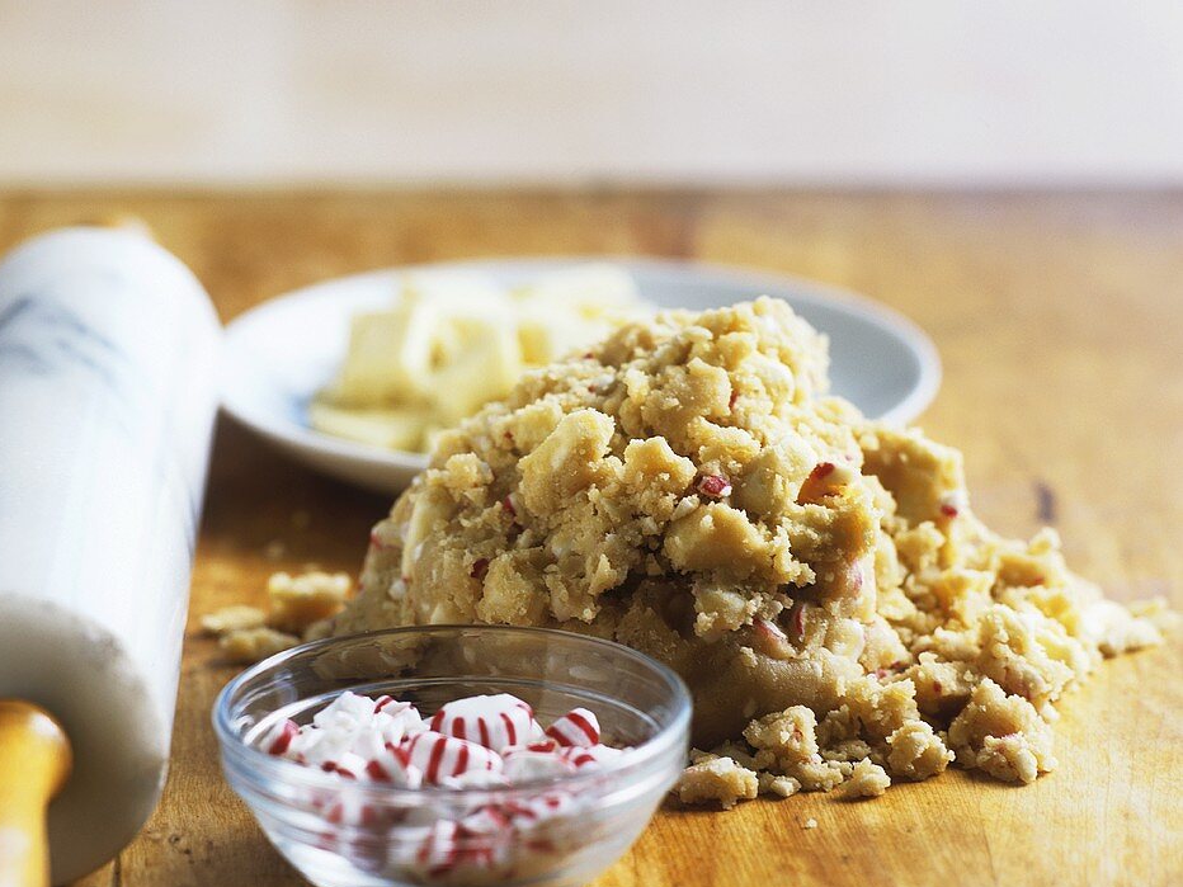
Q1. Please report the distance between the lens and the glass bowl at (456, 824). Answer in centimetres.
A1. roughly 55.2 centimetres

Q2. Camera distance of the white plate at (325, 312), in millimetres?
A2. roughly 933 millimetres

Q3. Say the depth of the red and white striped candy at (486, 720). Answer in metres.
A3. roughly 0.586 metres

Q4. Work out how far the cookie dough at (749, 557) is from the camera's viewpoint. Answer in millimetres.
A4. roughly 624 millimetres

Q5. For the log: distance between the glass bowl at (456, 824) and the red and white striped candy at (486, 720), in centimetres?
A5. roughly 3.9 centimetres

